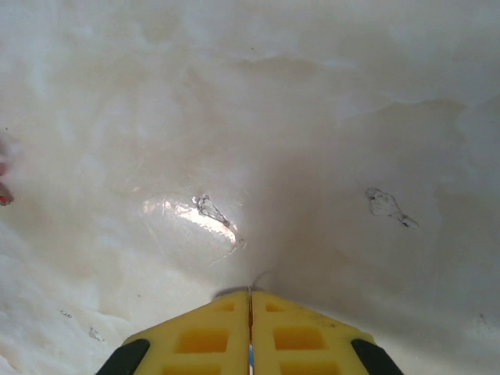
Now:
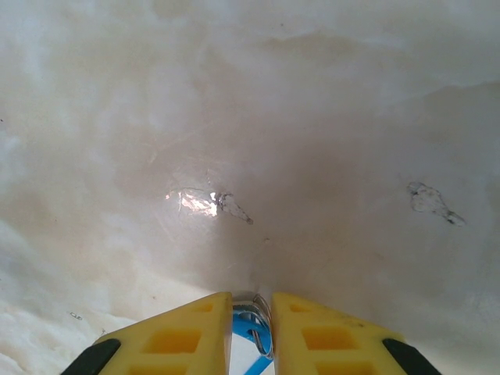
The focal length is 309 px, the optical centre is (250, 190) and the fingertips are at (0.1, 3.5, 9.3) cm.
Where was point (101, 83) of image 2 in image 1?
[95, 97]
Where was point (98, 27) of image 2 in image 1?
[95, 48]
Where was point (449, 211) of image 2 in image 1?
[403, 215]
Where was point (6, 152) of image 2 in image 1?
[9, 157]
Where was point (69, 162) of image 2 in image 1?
[65, 166]
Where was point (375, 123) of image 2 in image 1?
[334, 135]
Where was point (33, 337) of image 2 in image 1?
[25, 334]
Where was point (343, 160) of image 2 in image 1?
[307, 167]
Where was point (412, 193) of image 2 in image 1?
[369, 198]
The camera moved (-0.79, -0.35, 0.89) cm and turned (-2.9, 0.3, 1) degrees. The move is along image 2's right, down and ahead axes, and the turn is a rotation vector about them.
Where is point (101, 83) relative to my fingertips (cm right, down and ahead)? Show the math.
In image 1: (95, 97)
Lens distortion: small
Corrected for the turn = (95, 97) rotated by (2.9, -0.3, -1) degrees = (89, 82)
Shift in x = 89 − 101 = -12 px
Pixels from centre = 89 − 250 = -161 px
Depth = (focal length × move right − pixels from centre × move ahead) / shift = (309 × (-0.79) − (-161) × 0.89) / (-12) = (-244.11 − (-143.29)) / (-12) = -100.82 / (-12) = 8.4 cm
Right of the camera = (x − centre x) × depth / focal length = (101 − 250) × 8.4 / 309 = -4.1 cm
Down from the camera = (y − centre y) × depth / focal length = (83 − 190) × 8.4 / 309 = -2.9 cm
From the fingertips = (right, down, depth) − fingertips = (-4.1, -2.9, 8.4) − (0.1, 3.5, 9.3) = (-4.2, -6.4, -0.9) cm
Would the fingertips close on that exact spot? no
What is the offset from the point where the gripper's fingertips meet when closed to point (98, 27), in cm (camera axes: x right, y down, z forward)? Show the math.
In image 1: (95, 48)
Lens distortion: small
Corrected for the turn = (95, 48) rotated by (2.9, -0.3, -1) degrees = (86, 31)
Shift in x = 86 − 98 = -12 px
Pixels from centre = 86 − 250 = -164 px
Depth = (focal length × move right − pixels from centre × move ahead) / shift = (309 × (-0.79) − (-164) × 0.89) / (-12) = (-244.11 − (-145.96)) / (-12) = -98.15 / (-12) = 8.2 cm
Right of the camera = (x − centre x) × depth / focal length = (98 − 250) × 8.2 / 309 = -4.0 cm
Down from the camera = (y − centre y) × depth / focal length = (27 − 190) × 8.2 / 309 = -4.3 cm
From the fingertips = (right, down, depth) − fingertips = (-4.0, -4.3, 8.2) − (0.1, 3.5, 9.3) = (-4.1, -7.8, -1.1) cm
Would the fingertips close on that exact spot? no
